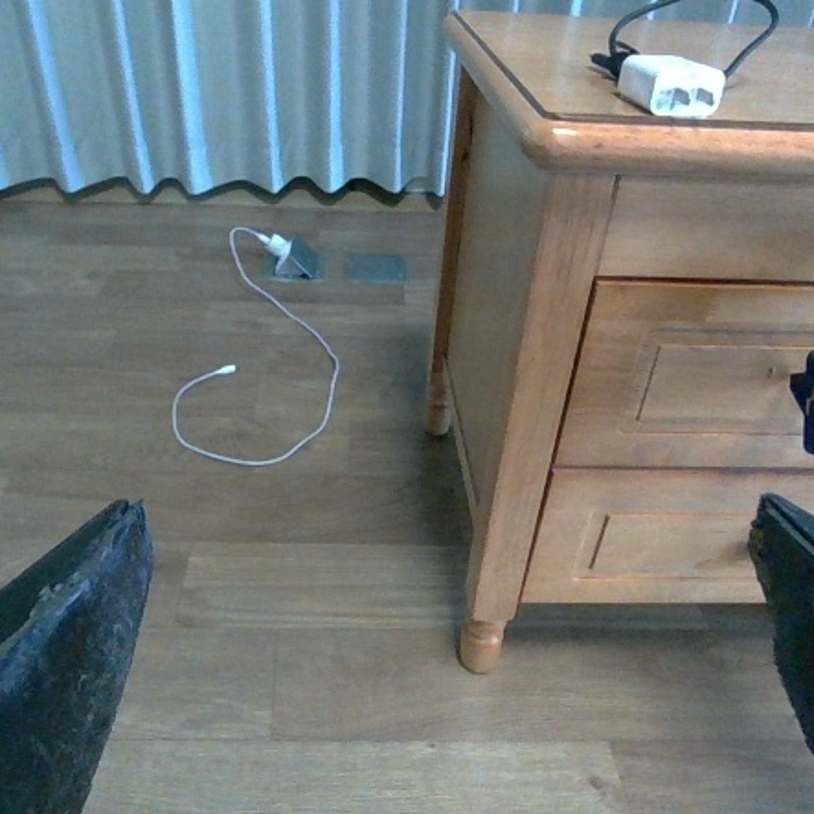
<question>Suppose a hand presses on the camera-view right side of the nightstand located at [524, 318] and shoves it sideways; will the nightstand located at [524, 318] go away from the gripper or toward the gripper?</question>
<answer>Toward the gripper.</answer>
<question>From the camera's viewpoint, on which side of the charger located at [671, 83] is the nightstand located at [524, 318] located: right or left?</question>
<answer>Left.</answer>
